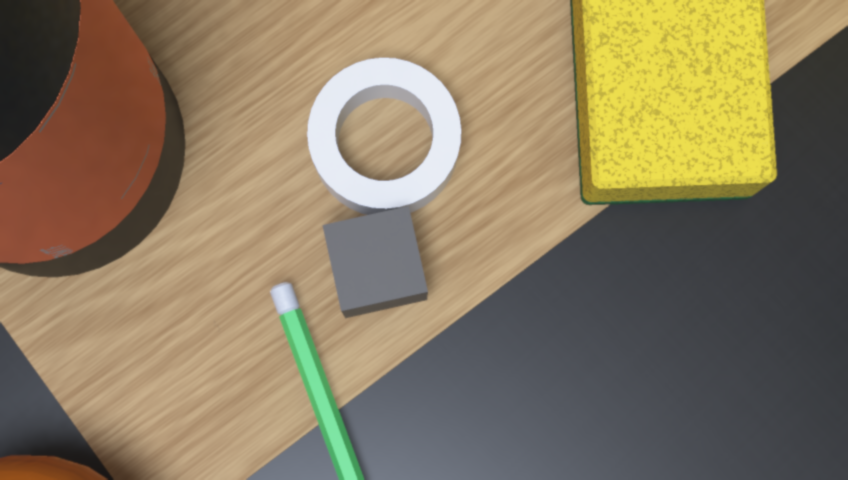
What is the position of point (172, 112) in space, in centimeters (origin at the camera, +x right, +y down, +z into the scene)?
(-8.1, -4.1, 46.9)

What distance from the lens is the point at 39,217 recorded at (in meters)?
0.390

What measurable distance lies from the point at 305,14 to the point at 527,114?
0.083 meters

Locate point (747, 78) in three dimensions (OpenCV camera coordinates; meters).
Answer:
(0.102, -0.051, 0.459)

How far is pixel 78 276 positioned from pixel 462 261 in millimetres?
128

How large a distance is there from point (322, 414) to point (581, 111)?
0.130 meters

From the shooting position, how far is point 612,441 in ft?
1.579

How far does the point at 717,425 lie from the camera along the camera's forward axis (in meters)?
0.482

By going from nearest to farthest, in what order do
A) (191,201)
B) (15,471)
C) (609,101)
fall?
(15,471), (609,101), (191,201)

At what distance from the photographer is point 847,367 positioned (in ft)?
1.591

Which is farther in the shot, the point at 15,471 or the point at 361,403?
the point at 361,403

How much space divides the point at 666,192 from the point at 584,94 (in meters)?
0.041

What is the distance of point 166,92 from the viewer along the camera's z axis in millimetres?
464

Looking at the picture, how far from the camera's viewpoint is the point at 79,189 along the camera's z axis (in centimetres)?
39.1

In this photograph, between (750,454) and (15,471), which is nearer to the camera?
(15,471)

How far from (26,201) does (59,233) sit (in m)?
0.047

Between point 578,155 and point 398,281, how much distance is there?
0.080 metres

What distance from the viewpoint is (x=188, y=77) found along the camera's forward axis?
0.494 m

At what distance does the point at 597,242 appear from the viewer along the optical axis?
0.490 metres

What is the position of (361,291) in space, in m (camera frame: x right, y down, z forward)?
(-0.020, 0.016, 0.457)

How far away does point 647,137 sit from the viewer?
45.6 cm

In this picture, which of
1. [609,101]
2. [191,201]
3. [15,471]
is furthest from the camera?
[191,201]

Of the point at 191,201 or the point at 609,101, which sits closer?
the point at 609,101
